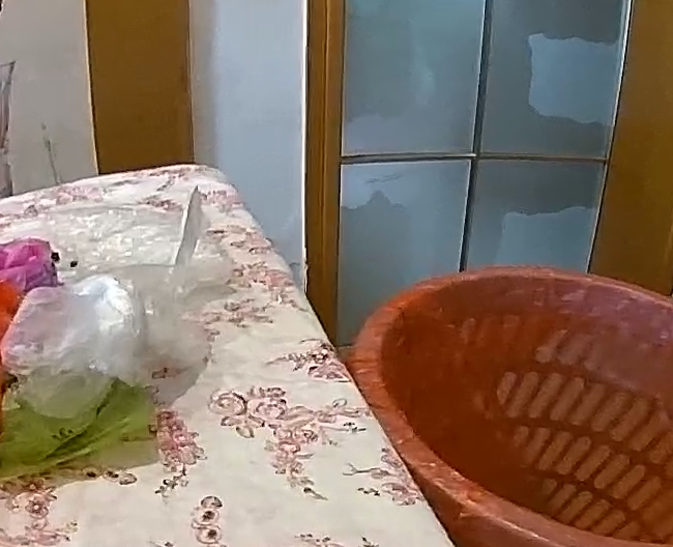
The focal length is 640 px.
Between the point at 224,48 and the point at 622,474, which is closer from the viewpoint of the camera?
the point at 622,474

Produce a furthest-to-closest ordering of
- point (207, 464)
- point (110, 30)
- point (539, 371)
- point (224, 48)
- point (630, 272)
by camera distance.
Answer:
point (630, 272) > point (224, 48) > point (110, 30) > point (539, 371) > point (207, 464)

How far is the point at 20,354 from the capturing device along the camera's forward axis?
242 millimetres

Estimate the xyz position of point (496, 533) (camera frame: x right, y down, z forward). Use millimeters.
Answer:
(65, 102, 233)

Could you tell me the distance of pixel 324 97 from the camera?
1093 mm

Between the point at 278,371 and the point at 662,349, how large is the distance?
11.51 inches

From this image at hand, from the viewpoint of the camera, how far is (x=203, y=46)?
1.009 meters

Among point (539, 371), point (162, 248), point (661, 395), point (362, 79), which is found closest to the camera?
point (162, 248)

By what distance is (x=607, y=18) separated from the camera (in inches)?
61.13

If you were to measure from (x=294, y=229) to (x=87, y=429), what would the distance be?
3.149 ft

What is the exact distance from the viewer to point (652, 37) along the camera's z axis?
1482mm

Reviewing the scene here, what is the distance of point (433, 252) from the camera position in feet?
5.544

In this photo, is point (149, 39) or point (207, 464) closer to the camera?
point (207, 464)

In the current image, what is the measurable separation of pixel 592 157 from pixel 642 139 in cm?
17.4

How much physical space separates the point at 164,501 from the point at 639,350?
0.365m

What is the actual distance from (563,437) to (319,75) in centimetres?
78.8

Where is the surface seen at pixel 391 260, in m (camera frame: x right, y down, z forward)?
(0.144, -0.035, 1.665)

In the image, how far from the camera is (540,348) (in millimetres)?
470

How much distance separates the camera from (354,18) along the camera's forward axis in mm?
1375

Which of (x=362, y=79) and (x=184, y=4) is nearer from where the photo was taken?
(x=184, y=4)

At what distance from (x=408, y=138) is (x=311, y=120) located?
0.480 meters

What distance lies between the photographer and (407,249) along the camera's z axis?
1663 millimetres

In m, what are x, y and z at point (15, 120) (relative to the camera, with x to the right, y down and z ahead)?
(-0.520, -0.276, 0.938)
